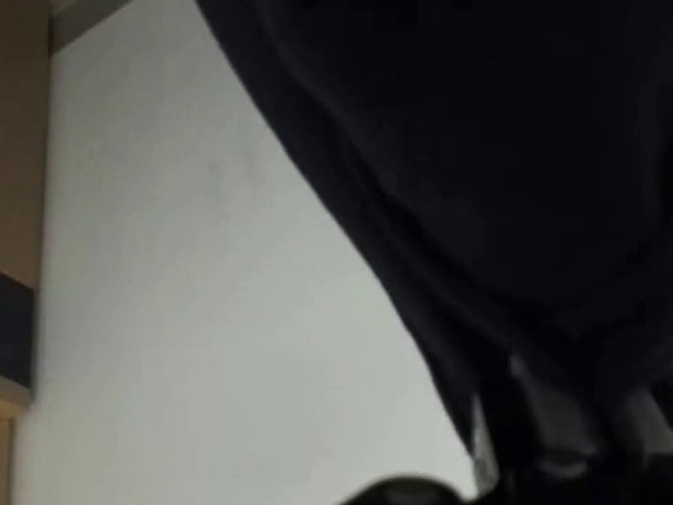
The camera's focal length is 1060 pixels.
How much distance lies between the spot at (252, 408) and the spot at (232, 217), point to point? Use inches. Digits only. 10.2
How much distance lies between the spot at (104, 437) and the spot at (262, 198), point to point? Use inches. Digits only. 13.0
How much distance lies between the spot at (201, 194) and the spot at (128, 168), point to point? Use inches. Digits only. 6.8
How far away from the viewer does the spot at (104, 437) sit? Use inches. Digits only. 48.4
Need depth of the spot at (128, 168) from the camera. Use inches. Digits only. 56.6
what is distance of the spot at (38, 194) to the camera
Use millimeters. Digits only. 1488
